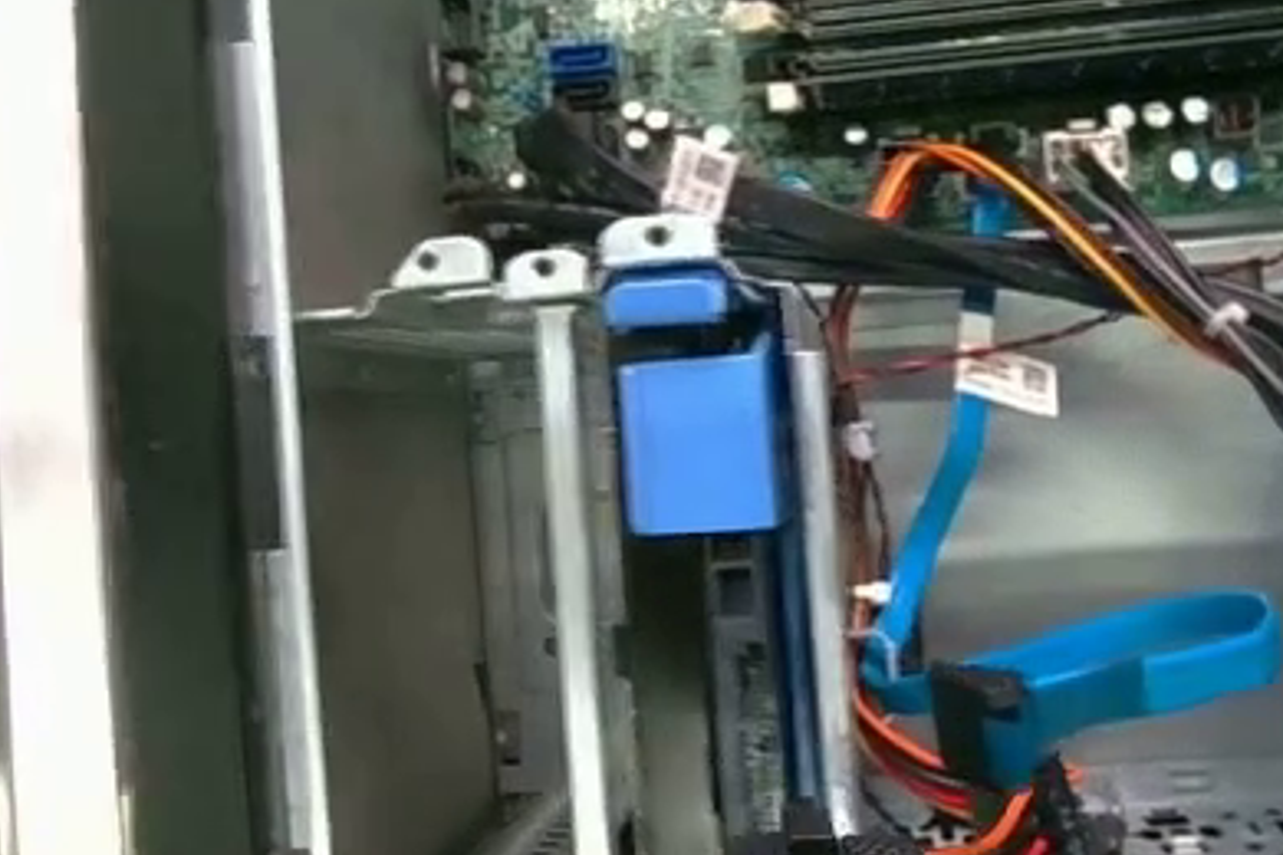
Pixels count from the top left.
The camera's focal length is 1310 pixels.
For the blue block located at column 692, row 415, the width is 2 centimeters.
